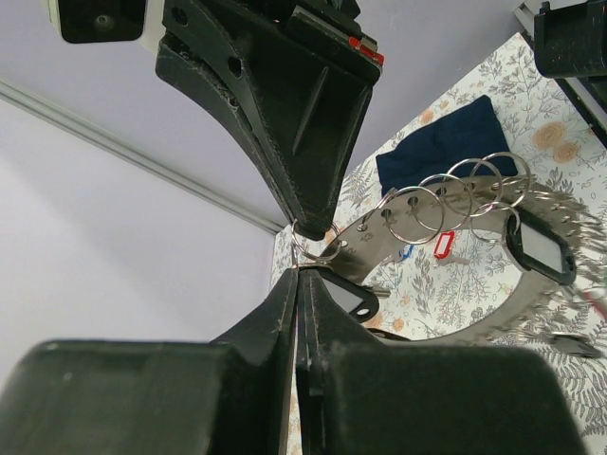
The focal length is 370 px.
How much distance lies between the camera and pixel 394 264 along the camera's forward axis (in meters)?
0.60

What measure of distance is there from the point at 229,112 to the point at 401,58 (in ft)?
2.06

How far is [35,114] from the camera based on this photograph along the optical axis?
789 mm

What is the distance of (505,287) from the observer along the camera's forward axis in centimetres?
43.1

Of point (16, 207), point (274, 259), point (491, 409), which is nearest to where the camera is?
point (491, 409)

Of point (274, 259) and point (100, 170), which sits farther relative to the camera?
point (274, 259)

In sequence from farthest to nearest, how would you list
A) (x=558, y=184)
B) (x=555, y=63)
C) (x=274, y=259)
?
(x=274, y=259) → (x=558, y=184) → (x=555, y=63)

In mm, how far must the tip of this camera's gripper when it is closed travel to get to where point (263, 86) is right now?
87

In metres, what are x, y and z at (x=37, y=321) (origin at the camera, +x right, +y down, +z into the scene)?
(-0.452, 0.151, 0.614)

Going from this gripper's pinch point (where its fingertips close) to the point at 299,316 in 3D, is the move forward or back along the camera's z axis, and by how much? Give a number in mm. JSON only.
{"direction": "back", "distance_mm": 53}

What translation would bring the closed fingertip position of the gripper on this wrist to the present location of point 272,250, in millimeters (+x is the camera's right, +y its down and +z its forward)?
(-88, 32, 880)

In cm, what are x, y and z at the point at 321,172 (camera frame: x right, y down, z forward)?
(0.7, -2.6, 16.0)

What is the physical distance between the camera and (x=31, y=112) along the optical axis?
2.576ft

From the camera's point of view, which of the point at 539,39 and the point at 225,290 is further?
the point at 225,290

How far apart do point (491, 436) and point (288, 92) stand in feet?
0.54

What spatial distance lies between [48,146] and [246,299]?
1.788 ft

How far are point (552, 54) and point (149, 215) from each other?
788 millimetres

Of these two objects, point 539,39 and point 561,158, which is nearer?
point 539,39

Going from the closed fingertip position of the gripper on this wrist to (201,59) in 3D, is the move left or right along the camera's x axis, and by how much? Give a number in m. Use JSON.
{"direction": "left", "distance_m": 0.046}

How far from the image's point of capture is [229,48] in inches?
6.09

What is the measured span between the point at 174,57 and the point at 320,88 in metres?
0.07

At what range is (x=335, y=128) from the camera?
0.17 m

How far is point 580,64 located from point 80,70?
2.716 ft

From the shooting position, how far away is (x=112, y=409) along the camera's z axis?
0.099 feet

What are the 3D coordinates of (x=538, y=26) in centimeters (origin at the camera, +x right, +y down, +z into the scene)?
(22.9, -20.3, 35.9)

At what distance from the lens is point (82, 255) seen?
712 millimetres

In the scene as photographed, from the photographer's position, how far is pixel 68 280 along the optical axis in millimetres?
676
